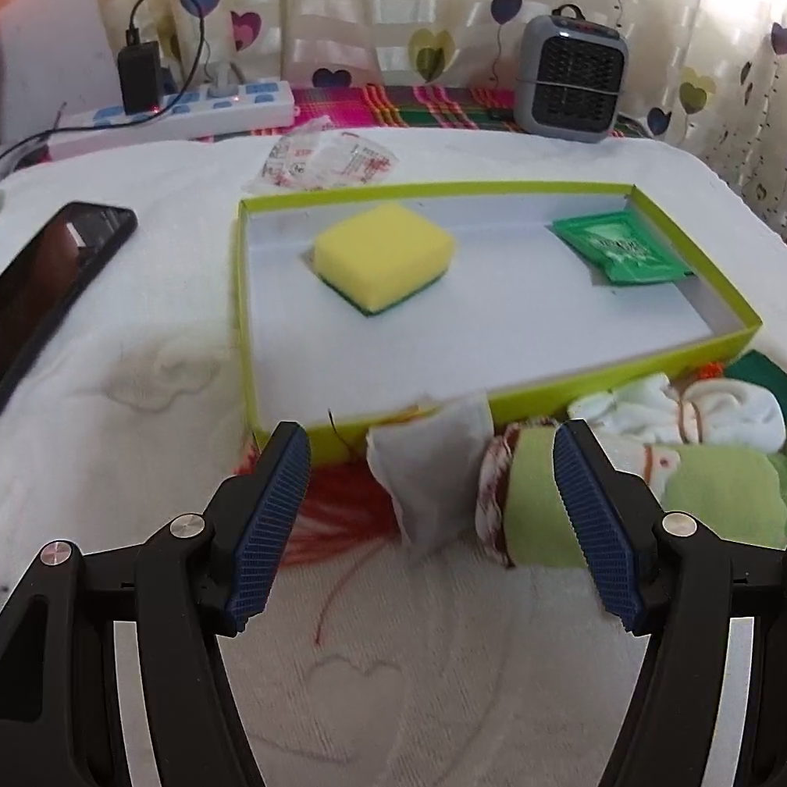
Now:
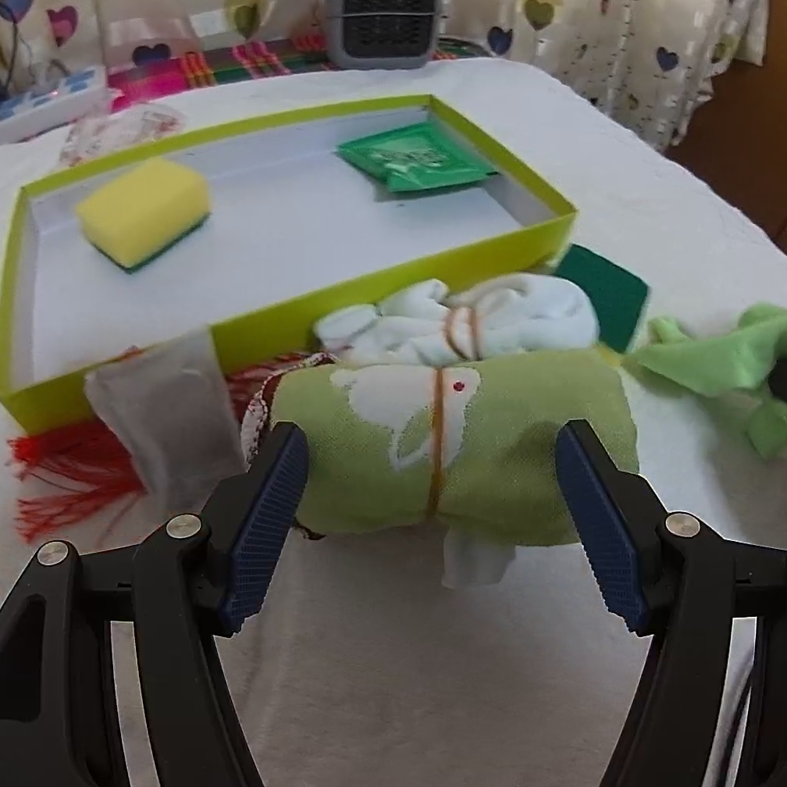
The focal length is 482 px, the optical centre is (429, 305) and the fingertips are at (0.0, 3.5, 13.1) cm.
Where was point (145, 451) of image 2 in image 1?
[412, 504]
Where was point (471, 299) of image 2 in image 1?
[691, 396]
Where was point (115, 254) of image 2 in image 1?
[357, 295]
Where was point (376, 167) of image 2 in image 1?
[594, 252]
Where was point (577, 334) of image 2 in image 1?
[772, 438]
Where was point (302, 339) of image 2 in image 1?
[551, 410]
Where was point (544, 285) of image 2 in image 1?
[755, 394]
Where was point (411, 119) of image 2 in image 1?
[614, 206]
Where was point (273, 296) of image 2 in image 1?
[522, 368]
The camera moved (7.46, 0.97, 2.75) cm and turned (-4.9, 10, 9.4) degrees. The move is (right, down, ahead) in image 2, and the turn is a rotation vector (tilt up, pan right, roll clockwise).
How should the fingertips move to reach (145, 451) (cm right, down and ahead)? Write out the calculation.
In image 1: (412, 504)
Lens distortion: too large to triangulate
Depth by eye ≈ 13.4 cm
Right of the camera ≈ -9.4 cm
Down from the camera ≈ 4.8 cm
From the fingertips = (right, down, depth) - fingertips = (-9.4, 4.8, 13.4) - (0.0, 3.5, 13.1) = (-9.4, 1.3, 0.3) cm
Between the fingers? no
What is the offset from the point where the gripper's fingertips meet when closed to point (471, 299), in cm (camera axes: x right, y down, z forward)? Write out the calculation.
In image 1: (691, 396)
Lens distortion: too large to triangulate
Depth by eye ≈ 17.7 cm
Right of the camera = (x - centre x) * depth / focal length = (471 - 429) * 17.7 / 482 = 1.5 cm
Down from the camera = (y - centre y) * depth / focal length = (299 - 305) * 17.7 / 482 = -0.2 cm
From the fingertips = (right, down, depth) - fingertips = (1.5, -0.2, 17.7) - (0.0, 3.5, 13.1) = (1.5, -3.7, 4.6) cm
Between the fingers? no
